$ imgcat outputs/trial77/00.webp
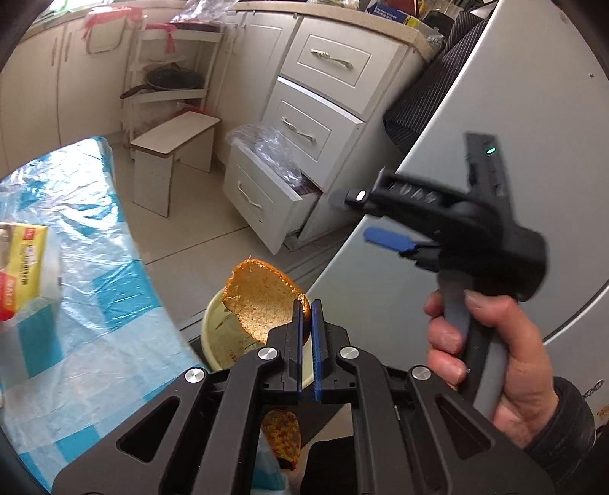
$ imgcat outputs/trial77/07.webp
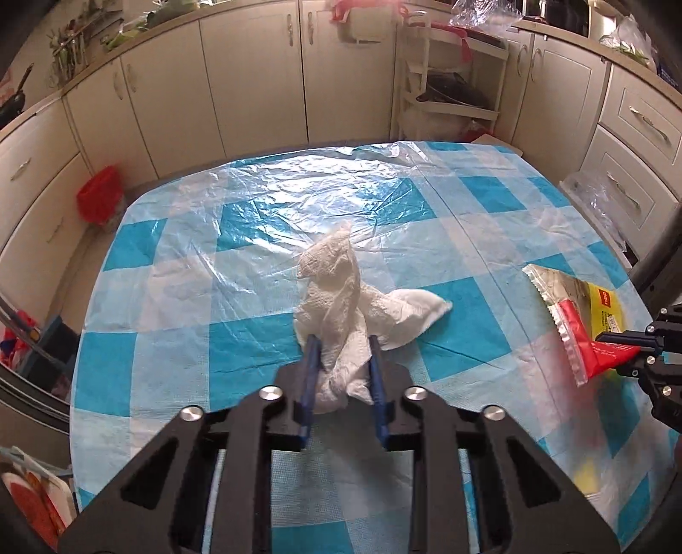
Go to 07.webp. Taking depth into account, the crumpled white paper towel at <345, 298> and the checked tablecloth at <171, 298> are 11.7 cm apart.
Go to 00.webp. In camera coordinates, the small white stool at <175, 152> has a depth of 60.1 cm.
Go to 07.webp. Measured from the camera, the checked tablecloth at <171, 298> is 14.7 cm away.
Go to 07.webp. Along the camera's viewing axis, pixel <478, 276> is 15.6 cm out.
